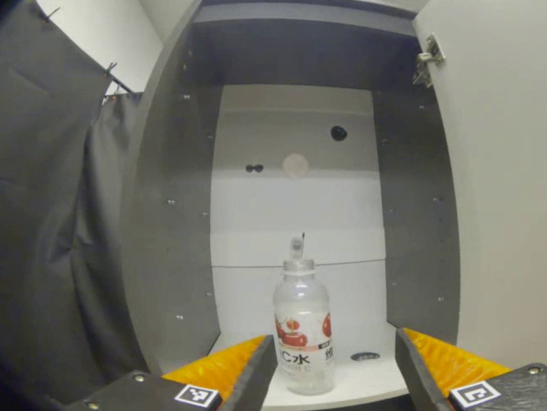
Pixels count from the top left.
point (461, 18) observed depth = 18.6cm
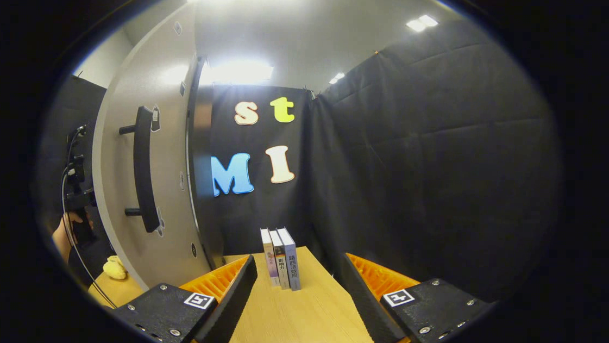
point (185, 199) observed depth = 35.4cm
